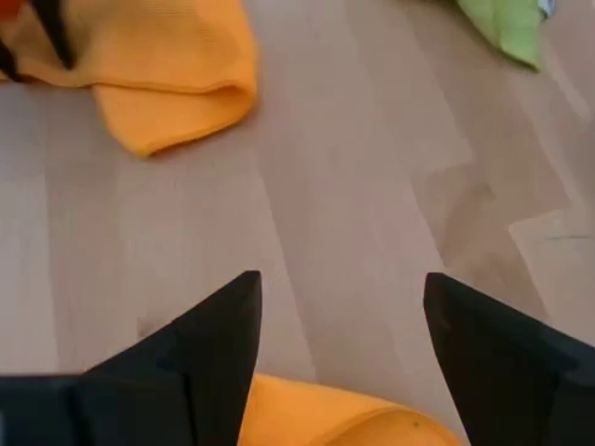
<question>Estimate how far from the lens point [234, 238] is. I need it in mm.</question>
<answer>Approx. 256 mm.</answer>
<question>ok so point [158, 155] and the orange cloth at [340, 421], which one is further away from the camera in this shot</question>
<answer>Point [158, 155].</answer>
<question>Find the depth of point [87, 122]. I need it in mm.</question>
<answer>Approx. 291 mm.</answer>
